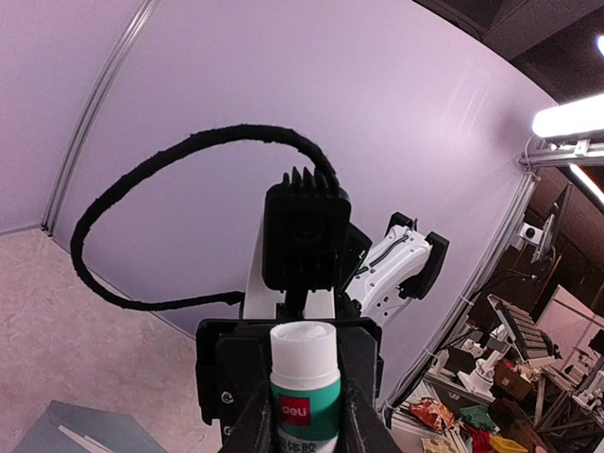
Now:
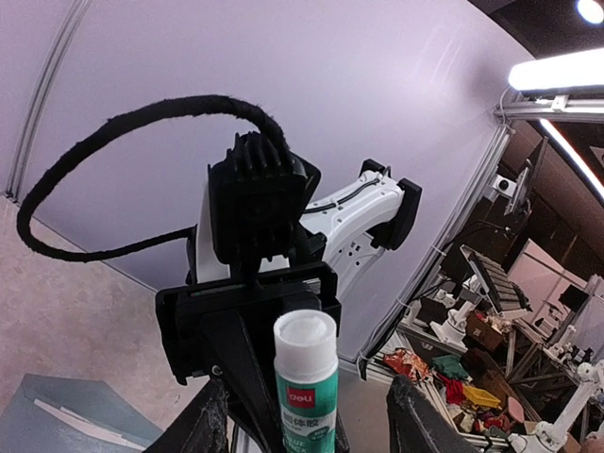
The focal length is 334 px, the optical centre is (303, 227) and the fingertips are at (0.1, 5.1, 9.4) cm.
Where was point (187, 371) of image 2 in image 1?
[213, 408]
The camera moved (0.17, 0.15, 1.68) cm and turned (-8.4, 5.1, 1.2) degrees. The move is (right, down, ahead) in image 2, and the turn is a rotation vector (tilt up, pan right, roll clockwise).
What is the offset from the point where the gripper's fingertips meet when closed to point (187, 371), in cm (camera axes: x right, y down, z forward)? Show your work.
Same point in image 1: (213, 408)
Lens distortion: too large to triangulate
Depth by eye ≈ 15.7 cm
Right of the camera ≈ -6.1 cm
Down from the camera ≈ 7.6 cm
From the fingertips = (right, down, depth) - fingertips = (-6.1, 7.6, 15.7) - (0.1, 5.1, 9.4) = (-6.2, 2.5, 6.3) cm
Between the fingers? no
